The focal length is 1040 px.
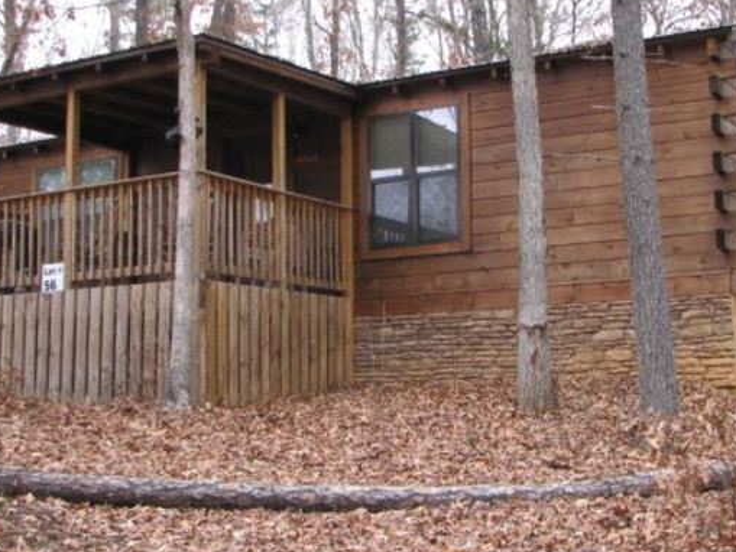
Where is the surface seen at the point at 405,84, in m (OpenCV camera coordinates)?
(0.51, -2.58, 13.98)

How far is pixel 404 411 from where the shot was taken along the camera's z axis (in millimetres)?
11180

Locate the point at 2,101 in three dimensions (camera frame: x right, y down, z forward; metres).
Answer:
(-4.74, -2.26, 13.75)

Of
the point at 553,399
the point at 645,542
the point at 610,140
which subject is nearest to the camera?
the point at 645,542

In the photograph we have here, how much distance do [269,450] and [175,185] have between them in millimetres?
4393

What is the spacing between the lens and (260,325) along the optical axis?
489 inches

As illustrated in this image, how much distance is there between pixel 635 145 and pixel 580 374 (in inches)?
155

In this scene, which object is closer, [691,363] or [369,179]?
[691,363]

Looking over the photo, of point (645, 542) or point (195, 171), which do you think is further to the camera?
point (195, 171)

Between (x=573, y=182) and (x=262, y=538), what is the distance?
7716 mm

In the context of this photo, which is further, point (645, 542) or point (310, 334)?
point (310, 334)

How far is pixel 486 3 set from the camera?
26.8 m

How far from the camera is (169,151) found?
16.4 metres

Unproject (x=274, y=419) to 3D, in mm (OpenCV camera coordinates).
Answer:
(-958, 1472, 10715)

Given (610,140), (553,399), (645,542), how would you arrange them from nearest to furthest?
1. (645,542)
2. (553,399)
3. (610,140)

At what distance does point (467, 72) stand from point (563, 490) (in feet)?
24.4

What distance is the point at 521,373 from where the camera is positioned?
10860 millimetres

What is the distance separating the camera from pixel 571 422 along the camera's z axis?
10138mm

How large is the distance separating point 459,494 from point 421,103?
7719mm

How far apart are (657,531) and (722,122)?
7.14 metres

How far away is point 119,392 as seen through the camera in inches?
475

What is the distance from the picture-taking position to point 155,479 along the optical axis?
7.63m

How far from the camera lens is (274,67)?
41.5ft
